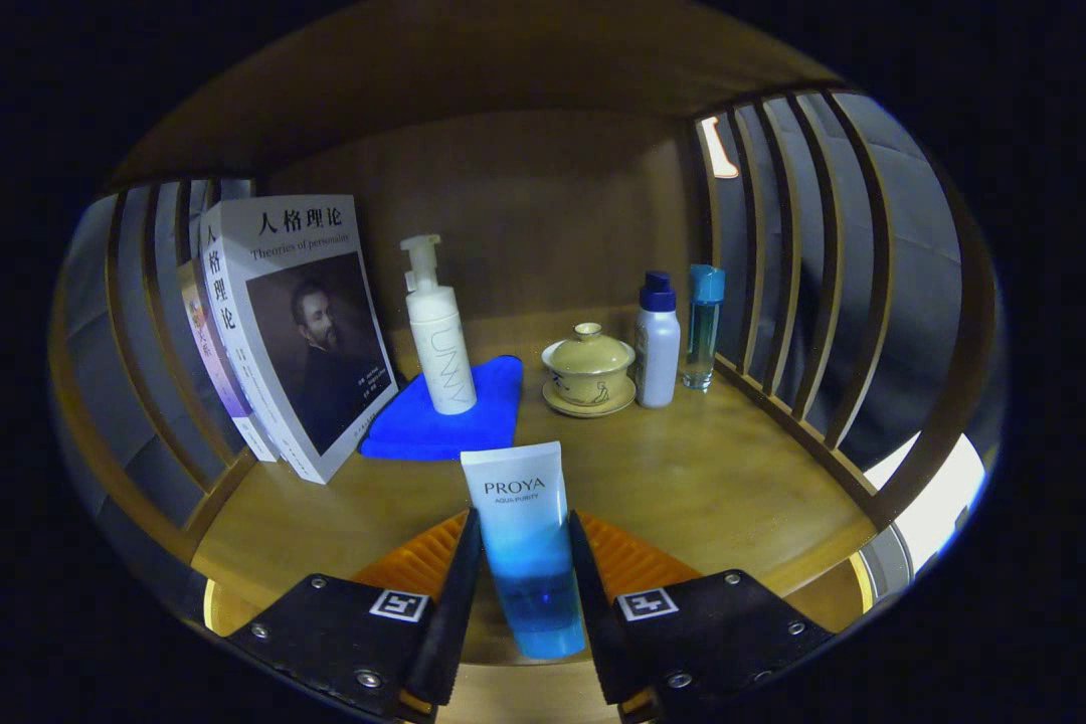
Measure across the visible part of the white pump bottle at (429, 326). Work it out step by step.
Physical size ≈ 4.2 cm
Edge pixels: (412, 330), (460, 320)
Apparent size = √((460 − 412)² + (330 − 320)²) = 49 px
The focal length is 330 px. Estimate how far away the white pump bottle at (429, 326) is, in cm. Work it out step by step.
Depth = focal length × physical size / apparent size = 330 × 4.2 / 49 = 28.3 cm
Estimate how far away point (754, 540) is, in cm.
14.2
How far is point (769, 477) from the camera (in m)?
0.187
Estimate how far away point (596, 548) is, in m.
0.102
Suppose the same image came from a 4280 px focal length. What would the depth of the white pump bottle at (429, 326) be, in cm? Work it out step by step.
Depth = focal length × physical size / apparent size = 4280 × 4.2 / 49 = 366.9 cm
